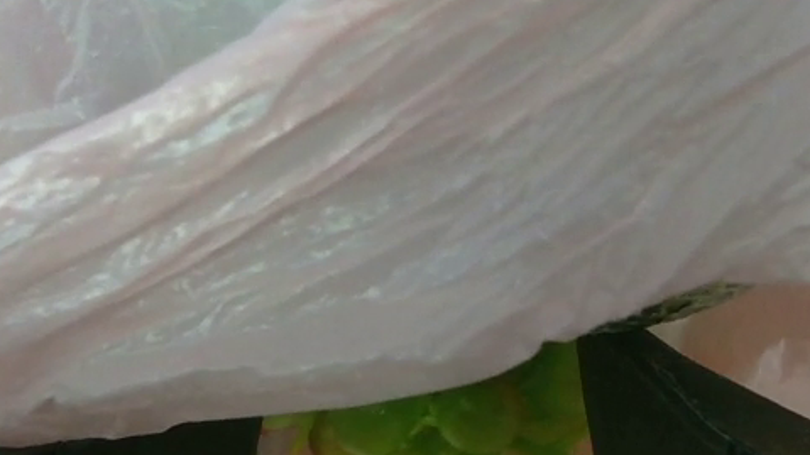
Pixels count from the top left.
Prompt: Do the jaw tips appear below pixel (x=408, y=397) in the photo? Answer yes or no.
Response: no

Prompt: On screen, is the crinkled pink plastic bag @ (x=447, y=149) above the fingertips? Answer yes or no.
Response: yes

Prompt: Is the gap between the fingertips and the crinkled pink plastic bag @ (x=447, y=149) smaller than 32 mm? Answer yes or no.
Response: no

